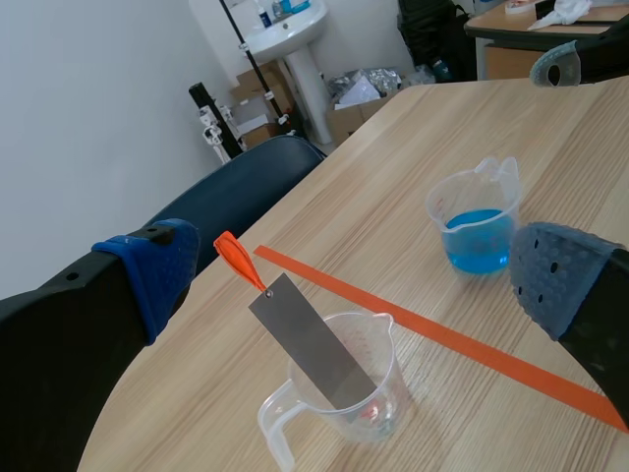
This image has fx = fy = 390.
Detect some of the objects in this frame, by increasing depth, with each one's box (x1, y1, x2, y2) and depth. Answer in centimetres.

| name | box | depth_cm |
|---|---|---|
| orange tape strip | [255, 246, 629, 433] | 29.6 |
| clear plastic measuring cup | [257, 313, 410, 472] | 35.2 |
| measuring cup with blue liquid | [426, 157, 522, 274] | 45.5 |
| wooden desk | [81, 80, 629, 472] | 45.8 |
| dark blue chair | [147, 136, 325, 274] | 75.6 |
| wooden desk | [466, 4, 629, 80] | 88.0 |
| white pedestal sink | [245, 0, 331, 144] | 215.5 |
| black backpack | [398, 0, 477, 82] | 221.1 |
| cardboard box | [243, 123, 281, 148] | 243.8 |
| cardboard box | [237, 61, 290, 94] | 246.0 |
| cardboard box | [326, 93, 395, 147] | 255.6 |

